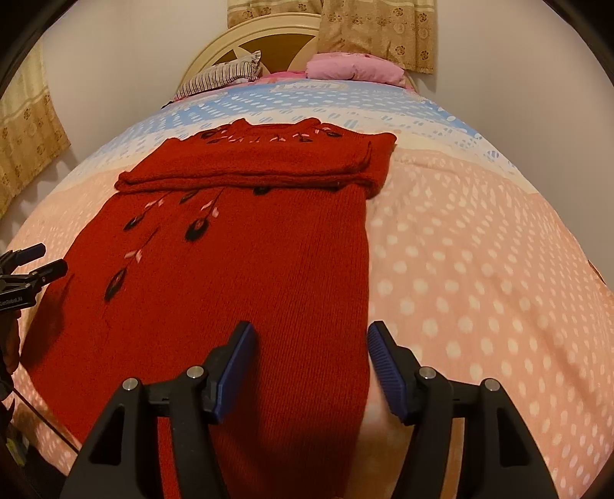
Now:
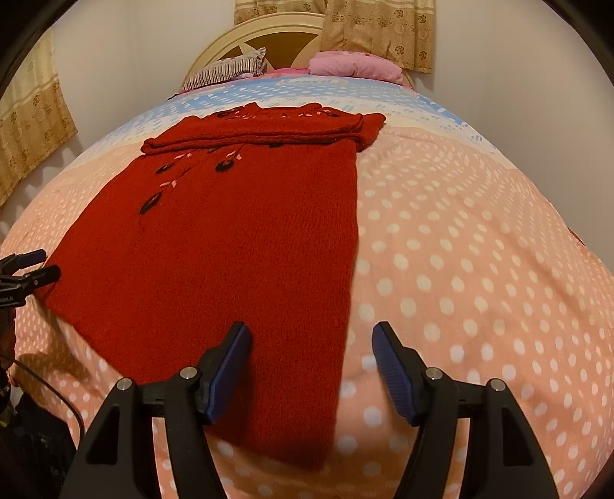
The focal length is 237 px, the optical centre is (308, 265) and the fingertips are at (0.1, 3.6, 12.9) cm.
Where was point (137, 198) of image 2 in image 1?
[104, 270]
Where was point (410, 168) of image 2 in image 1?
[434, 226]
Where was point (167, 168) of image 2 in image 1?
[136, 223]
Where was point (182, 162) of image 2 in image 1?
[152, 215]
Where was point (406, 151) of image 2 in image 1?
[426, 192]
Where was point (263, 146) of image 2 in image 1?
[247, 192]
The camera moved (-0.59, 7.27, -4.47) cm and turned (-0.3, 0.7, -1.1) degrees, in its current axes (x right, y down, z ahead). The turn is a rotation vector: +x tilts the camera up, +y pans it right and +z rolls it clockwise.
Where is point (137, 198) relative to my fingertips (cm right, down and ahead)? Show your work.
Match in image 1: (104, 270)
Lens distortion: too large to triangulate
Depth ≈ 20.1 cm
Right of the camera ≈ -18.6 cm
Down from the camera ≈ -7.3 cm
Offset = (right, down, depth) - fingertips = (-18.6, -7.3, 20.1) - (0.1, 3.6, 12.9) = (-18.7, -10.9, 7.2) cm
Is that point where the fingertips would close? no
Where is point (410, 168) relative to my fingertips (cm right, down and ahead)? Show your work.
Match in image 1: (434, 226)
Lens distortion: too large to triangulate
Depth ≈ 22.6 cm
Right of the camera ≈ 11.1 cm
Down from the camera ≈ -10.6 cm
Offset = (right, down, depth) - fingertips = (11.1, -10.6, 22.6) - (0.1, 3.6, 12.9) = (11.0, -14.2, 9.7) cm
Is that point where the fingertips would close? no
